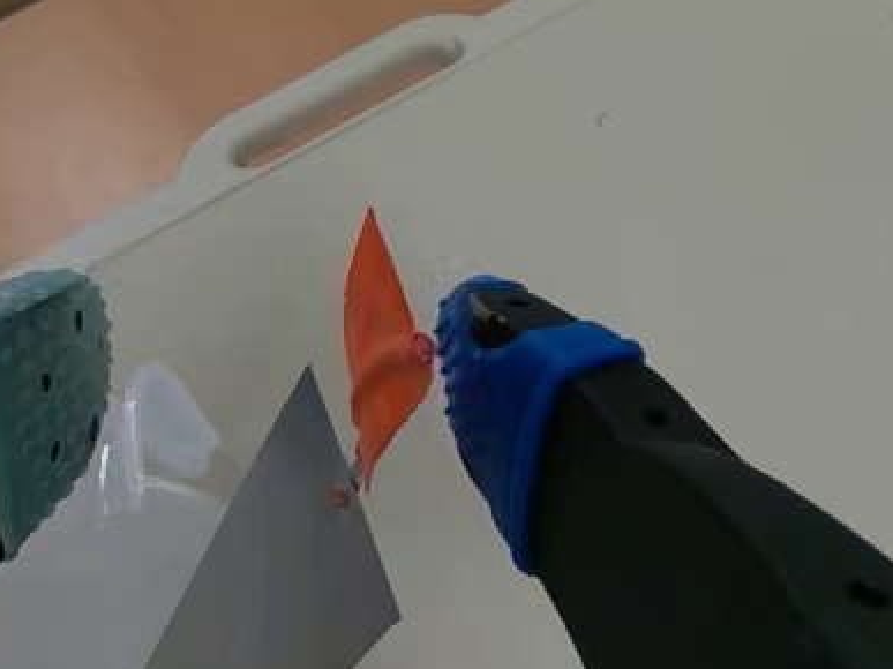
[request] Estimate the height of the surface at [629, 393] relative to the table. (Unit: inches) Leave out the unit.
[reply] 6.4
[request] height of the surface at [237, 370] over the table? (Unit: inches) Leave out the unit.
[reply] 0.0
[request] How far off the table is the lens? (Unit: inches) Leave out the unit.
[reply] 10.3
